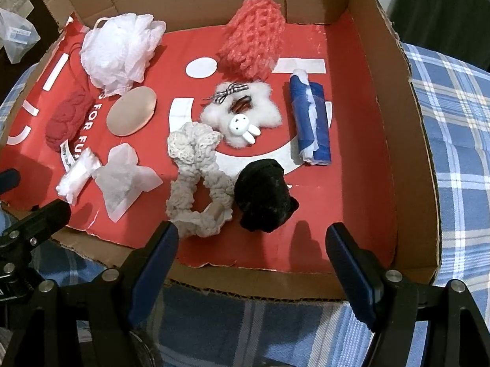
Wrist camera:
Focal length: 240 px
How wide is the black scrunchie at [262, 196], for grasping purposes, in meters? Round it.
~0.03 m

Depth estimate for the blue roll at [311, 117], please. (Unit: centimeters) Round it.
~16 cm

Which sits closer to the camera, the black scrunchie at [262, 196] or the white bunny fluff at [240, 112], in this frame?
the black scrunchie

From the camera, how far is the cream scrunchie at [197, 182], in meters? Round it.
~0.17 m

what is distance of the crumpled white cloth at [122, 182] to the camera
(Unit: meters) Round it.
~0.16 m

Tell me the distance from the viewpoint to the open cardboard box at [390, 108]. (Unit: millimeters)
~130 mm

